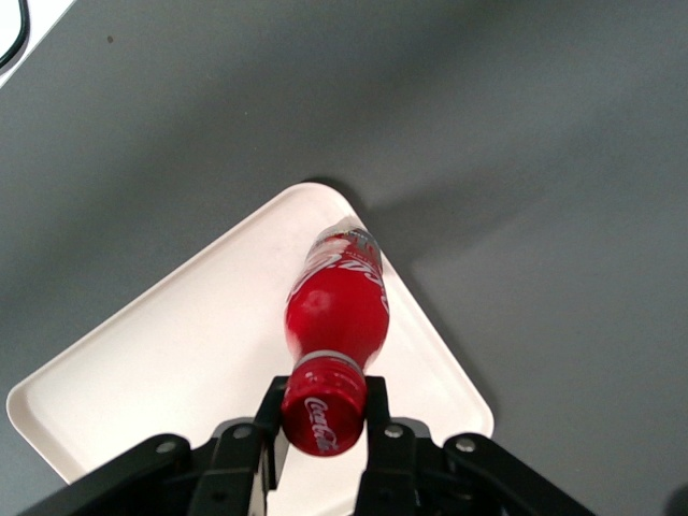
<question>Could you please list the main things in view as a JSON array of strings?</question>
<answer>["Coca-Cola bottle", "white tray", "black gripper", "grey surface", "black cable"]</answer>
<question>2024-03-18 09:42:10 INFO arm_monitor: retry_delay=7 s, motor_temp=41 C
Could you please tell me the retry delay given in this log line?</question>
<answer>The retry delay is 7 s.</answer>
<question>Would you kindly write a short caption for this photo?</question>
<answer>Gripper holding a Coca-Cola bottle over a tray</answer>
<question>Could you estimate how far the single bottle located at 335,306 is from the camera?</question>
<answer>approx. 0.167 m</answer>
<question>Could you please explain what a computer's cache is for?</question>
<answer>A cache keeps frequently used data close at hand so it can be accessed more quickly.</answer>
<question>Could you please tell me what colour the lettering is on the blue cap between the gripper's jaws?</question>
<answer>The cap is red, with white lettering.</answer>
